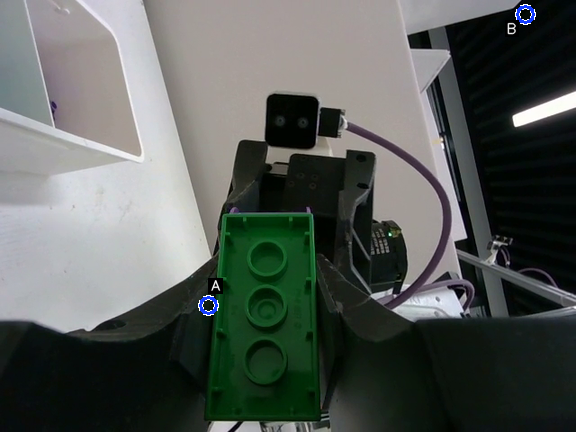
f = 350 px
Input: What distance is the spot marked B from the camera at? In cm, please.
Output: 259.4 centimeters.
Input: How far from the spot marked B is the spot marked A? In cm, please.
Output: 343.6 centimeters.
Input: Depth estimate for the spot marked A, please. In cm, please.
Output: 10.0 centimeters.
